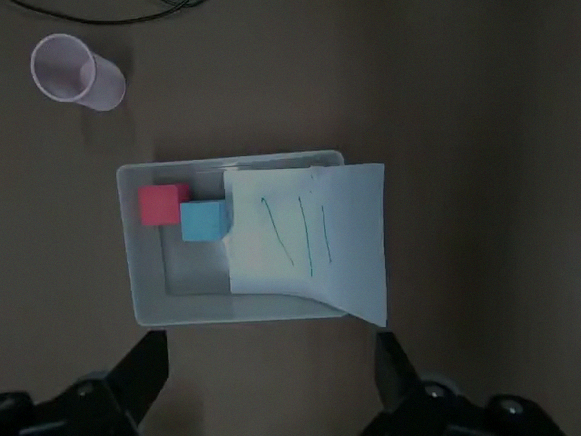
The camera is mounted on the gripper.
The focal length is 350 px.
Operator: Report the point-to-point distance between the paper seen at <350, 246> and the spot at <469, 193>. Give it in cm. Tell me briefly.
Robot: roughly 25.2 cm
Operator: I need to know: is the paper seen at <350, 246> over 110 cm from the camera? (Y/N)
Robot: N
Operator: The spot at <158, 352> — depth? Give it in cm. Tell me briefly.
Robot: About 13.3 cm from the camera.
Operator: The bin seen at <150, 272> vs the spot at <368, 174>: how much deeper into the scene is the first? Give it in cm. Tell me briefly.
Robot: About 12.3 cm further away.
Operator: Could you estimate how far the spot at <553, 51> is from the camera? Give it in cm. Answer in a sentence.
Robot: I'd estimate 55.5 cm.
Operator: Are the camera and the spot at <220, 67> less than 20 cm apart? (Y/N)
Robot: N
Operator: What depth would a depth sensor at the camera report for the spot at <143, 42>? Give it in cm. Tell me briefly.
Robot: Roughly 56.8 cm.
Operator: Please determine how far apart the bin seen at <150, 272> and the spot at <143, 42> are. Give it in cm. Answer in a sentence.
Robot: My estimate is 37.4 cm.
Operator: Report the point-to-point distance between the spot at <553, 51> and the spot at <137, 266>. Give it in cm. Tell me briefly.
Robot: Estimated: 73.0 cm.
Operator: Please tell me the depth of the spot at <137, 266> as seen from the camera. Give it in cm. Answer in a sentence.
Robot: That's 52.7 cm.
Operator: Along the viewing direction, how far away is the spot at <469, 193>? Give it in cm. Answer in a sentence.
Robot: The spot at <469, 193> sits about 58.8 cm away.
